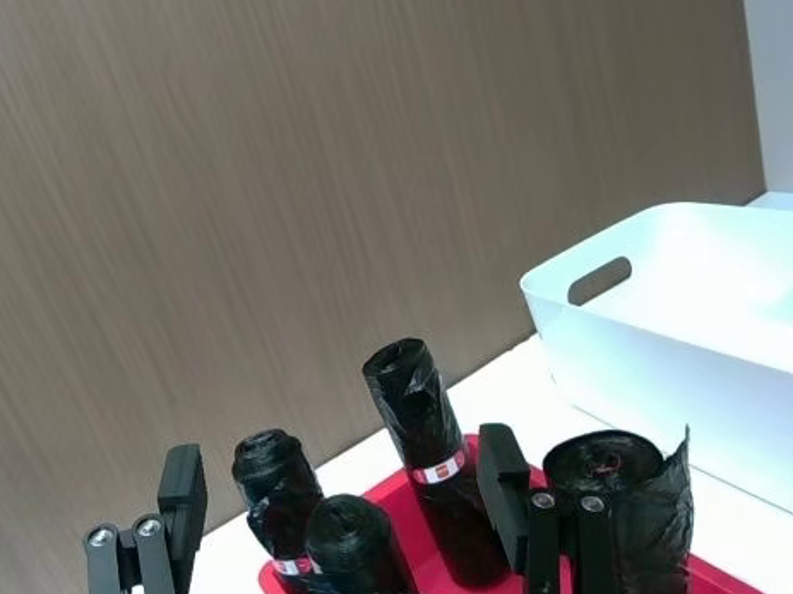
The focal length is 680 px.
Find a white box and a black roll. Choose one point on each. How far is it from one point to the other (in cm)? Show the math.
White box: at (749, 271), depth: about 58.2 cm
Black roll: at (353, 548), depth: about 27.9 cm
Gap across the image: about 37.5 cm
Depth gap = 58.2 - 27.9 = 30.3 cm
Straight-line distance = sqrt(gap across the image^2 + depth gap^2) = sqrt(37.5^2 + 30.3^2) = 48.2 cm
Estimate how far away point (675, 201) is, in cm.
77.5
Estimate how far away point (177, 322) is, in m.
0.545
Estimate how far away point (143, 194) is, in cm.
52.2
